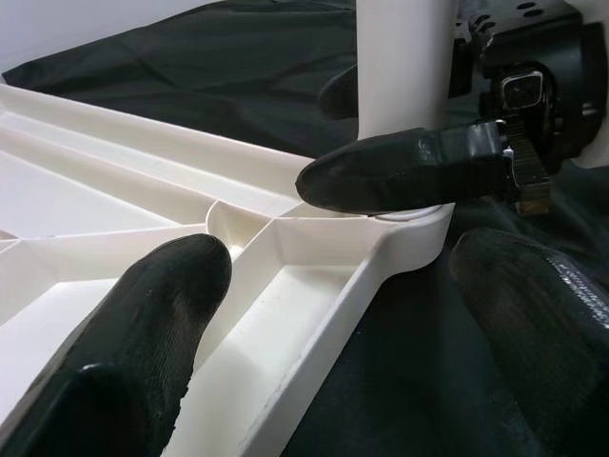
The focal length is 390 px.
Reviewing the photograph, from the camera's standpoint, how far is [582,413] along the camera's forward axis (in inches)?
2.35

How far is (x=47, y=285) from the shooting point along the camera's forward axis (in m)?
0.178

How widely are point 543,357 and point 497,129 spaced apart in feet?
0.239

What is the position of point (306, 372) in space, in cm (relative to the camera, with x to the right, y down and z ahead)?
(0.0, 4.3, 11.5)

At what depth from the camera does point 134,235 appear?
0.163 metres

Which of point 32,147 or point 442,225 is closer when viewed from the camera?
point 442,225

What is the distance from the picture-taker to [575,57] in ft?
0.359

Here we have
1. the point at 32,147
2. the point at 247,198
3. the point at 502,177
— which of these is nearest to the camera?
the point at 502,177

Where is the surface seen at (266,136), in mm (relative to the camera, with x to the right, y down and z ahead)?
(-29, -66, 283)

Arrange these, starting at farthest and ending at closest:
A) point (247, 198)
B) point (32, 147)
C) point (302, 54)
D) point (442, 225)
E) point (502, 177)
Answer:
1. point (302, 54)
2. point (32, 147)
3. point (247, 198)
4. point (442, 225)
5. point (502, 177)

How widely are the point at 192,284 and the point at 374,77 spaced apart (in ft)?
0.327

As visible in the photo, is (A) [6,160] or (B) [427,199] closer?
(B) [427,199]

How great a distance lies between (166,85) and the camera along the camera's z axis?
0.380 meters

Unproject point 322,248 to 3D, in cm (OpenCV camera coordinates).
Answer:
(0.6, 0.9, 16.0)

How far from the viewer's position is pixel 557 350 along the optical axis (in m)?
0.063

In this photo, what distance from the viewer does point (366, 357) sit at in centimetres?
15.4

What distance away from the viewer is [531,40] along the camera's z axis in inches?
4.41

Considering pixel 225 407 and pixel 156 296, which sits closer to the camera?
pixel 156 296

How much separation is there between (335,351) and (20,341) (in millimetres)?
131

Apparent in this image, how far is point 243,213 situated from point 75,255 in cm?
7.7

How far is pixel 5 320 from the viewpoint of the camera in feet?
0.551

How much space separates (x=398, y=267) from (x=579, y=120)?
79 mm

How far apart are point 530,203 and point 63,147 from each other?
268 millimetres
